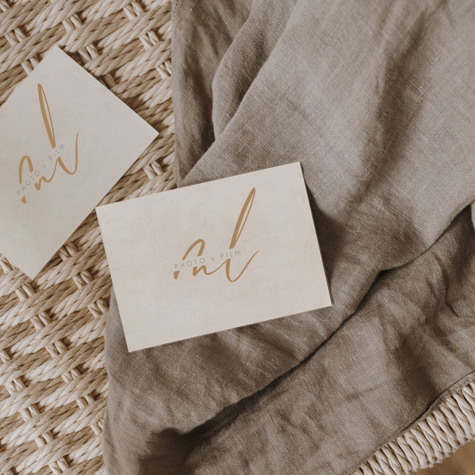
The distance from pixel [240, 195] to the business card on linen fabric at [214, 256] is 4.6 cm.
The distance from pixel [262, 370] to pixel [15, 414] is 19.3 cm.
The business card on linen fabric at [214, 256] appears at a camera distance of 43.3 cm.
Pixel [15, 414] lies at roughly 47.1 cm from the camera.
